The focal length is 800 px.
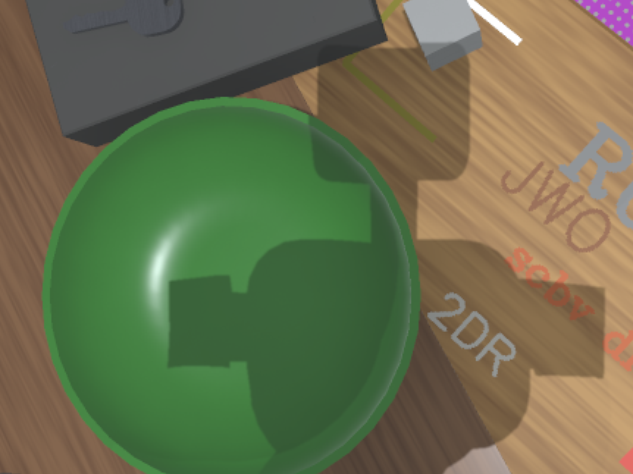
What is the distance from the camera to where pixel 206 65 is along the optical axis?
285 millimetres

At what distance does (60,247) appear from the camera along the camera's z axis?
28.5cm

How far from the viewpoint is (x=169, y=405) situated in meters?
0.295

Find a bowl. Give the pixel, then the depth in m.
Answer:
(231, 295), 0.301 m

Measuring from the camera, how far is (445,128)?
28.9cm

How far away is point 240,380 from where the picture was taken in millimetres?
298

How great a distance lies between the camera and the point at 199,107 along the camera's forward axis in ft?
0.896

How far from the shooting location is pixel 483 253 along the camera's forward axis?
0.284m

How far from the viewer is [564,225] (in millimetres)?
277

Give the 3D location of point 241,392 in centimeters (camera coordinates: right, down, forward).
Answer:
(-2.8, 5.8, 29.7)

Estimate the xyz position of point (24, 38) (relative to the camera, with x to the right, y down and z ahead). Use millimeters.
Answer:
(-117, -80, 332)
